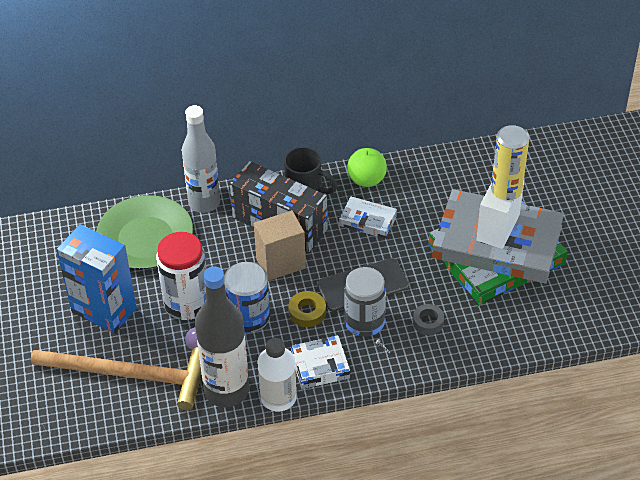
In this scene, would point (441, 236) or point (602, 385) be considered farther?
point (602, 385)

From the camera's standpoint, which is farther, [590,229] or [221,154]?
[221,154]

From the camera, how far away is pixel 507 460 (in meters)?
3.28

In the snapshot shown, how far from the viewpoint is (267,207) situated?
255.9 centimetres

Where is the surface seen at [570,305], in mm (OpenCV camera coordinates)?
(436, 114, 2501)

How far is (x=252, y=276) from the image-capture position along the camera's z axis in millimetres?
2412

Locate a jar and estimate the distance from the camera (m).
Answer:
(364,301), 2.390 m

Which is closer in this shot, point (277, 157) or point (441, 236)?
point (441, 236)

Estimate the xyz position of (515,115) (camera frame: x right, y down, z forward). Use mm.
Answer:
(420, -267, 3085)

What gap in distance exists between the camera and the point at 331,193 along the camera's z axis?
265.0cm

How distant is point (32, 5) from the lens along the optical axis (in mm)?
2592

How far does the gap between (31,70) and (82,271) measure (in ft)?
1.69

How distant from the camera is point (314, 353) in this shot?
7.897 feet

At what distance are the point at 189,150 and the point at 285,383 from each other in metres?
0.49

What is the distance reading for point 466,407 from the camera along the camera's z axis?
3380mm

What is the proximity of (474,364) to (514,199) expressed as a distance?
288 millimetres

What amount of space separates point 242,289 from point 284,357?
16.5 centimetres

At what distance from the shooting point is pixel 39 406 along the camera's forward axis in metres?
2.38
